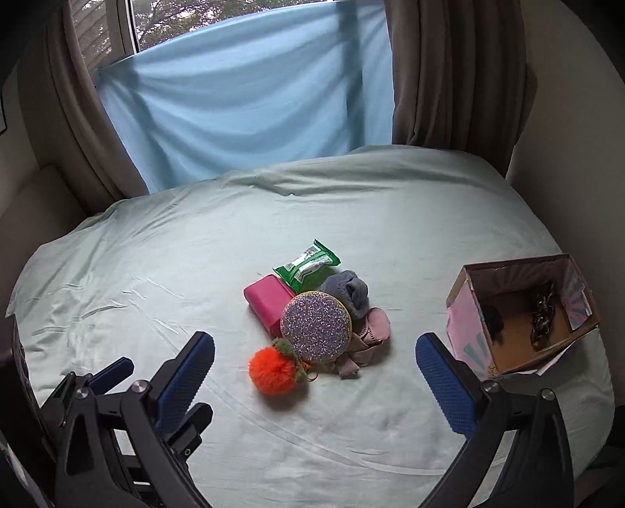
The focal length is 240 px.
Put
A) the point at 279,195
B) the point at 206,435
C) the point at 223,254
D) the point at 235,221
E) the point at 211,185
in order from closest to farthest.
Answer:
the point at 206,435 < the point at 223,254 < the point at 235,221 < the point at 279,195 < the point at 211,185

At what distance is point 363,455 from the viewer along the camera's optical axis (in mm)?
247

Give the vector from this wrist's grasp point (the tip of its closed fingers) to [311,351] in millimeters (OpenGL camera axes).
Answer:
(-2, -86, -204)

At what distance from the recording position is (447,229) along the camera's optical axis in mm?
485

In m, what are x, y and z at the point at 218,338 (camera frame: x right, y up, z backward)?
(-0.166, -0.126, -0.391)

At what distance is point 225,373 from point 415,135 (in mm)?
866

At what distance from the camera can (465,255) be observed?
17.02 inches

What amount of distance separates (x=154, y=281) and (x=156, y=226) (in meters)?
0.26

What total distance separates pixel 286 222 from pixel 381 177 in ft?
0.98

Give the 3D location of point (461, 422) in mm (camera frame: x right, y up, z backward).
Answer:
(55, -57, -61)

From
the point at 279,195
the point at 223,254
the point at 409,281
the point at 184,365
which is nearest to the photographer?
the point at 184,365

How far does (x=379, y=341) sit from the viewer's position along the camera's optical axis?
32.8cm

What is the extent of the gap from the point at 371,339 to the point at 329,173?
482 millimetres

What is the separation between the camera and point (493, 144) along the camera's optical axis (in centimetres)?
67.8

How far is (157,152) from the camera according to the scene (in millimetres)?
865

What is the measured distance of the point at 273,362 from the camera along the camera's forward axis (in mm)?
303

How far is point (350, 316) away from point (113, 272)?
695mm

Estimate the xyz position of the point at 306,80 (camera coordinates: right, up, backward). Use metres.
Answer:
(-0.023, 0.715, -0.712)

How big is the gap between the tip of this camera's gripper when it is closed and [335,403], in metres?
0.24

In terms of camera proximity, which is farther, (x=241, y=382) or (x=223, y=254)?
(x=223, y=254)

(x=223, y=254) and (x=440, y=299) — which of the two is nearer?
(x=440, y=299)

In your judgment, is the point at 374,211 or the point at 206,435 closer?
the point at 206,435

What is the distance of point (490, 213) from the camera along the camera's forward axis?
498 mm

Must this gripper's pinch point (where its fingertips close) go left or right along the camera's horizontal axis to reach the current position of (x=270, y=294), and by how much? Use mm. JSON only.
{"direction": "left", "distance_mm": 71}

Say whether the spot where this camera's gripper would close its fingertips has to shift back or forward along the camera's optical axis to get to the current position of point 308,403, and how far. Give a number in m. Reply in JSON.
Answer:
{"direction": "forward", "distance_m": 0.180}

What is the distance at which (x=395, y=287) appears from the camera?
16.36 inches

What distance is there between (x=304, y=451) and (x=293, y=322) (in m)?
0.19
